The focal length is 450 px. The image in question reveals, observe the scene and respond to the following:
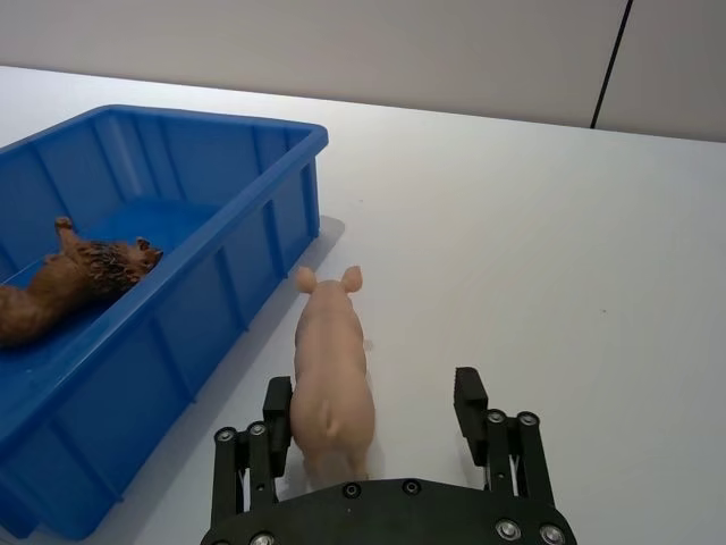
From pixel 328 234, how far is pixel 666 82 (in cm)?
35.9

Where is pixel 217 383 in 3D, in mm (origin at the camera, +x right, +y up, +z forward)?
(-68, -51, 208)

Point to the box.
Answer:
[194,117]

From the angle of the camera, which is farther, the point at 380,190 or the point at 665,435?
the point at 380,190

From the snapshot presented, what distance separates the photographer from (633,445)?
0.600 ft

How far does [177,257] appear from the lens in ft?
0.559

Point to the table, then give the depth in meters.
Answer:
(543, 227), 0.314 meters

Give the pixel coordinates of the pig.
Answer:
(331, 375)

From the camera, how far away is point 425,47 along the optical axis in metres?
0.474

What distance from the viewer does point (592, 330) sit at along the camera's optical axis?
0.234 metres

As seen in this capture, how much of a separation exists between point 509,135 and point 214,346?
0.359m

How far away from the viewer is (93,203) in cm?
31.3

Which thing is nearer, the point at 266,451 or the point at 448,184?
the point at 266,451

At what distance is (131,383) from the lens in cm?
15.4

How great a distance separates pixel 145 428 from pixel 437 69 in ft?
1.487

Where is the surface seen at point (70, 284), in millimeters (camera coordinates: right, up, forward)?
(-148, -6, 226)

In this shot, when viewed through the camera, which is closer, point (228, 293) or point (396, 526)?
point (396, 526)

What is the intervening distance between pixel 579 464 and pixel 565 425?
1.8 centimetres

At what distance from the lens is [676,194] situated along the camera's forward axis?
345mm

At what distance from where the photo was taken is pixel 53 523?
13.9 centimetres
